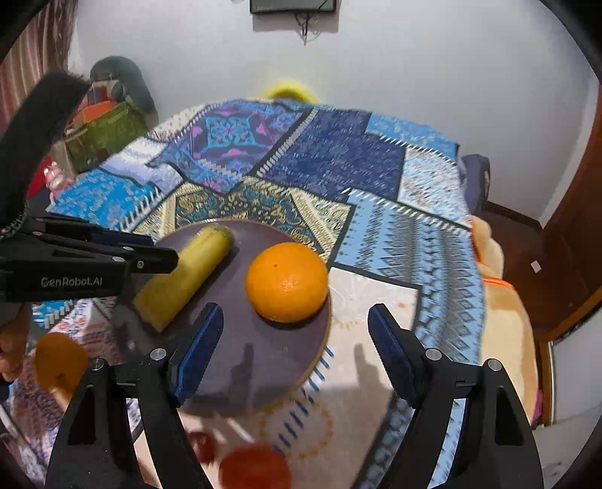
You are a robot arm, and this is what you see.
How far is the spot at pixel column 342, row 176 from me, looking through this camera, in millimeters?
327 mm

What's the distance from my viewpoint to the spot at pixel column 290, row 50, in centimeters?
82.1 cm

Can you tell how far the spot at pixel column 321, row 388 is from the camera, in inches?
6.0 in

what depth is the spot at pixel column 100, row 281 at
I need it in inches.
2.9 in

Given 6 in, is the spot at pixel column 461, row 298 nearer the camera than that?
no

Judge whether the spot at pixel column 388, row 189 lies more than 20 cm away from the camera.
yes

